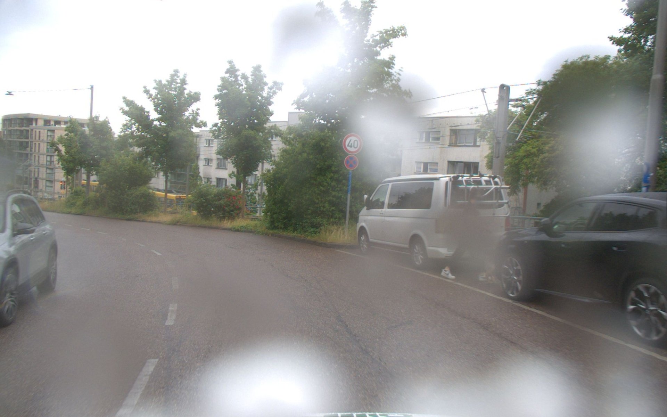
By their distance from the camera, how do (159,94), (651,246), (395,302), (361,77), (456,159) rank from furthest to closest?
(456,159), (159,94), (361,77), (395,302), (651,246)

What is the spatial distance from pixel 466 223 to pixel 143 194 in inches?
1084

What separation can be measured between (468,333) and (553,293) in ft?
6.21

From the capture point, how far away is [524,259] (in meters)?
8.57

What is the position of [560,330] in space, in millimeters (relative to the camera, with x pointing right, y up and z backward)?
(2651, -1427, -6715)

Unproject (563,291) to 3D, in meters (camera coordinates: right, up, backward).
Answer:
(3.04, -1.11, -7.59)

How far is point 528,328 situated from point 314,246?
35.9 ft

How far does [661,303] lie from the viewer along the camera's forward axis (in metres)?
6.05

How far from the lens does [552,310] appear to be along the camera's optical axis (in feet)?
25.5

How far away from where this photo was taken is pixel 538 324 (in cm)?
701

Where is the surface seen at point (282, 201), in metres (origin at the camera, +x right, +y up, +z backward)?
(-2.12, 0.14, -21.14)

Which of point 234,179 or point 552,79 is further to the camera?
point 234,179

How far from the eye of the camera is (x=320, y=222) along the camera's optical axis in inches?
725

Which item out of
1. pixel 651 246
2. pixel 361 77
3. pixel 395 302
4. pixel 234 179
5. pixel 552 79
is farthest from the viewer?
pixel 234 179

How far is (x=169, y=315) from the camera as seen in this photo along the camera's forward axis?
297 inches

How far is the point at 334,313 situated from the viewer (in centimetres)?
777

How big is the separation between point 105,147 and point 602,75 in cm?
3251

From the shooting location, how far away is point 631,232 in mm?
6471

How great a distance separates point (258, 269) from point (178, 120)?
22.4 m

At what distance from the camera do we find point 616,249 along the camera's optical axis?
258 inches

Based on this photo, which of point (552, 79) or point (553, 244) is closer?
point (553, 244)

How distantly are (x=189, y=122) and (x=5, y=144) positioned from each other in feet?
164

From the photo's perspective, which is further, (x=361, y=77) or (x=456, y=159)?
(x=456, y=159)
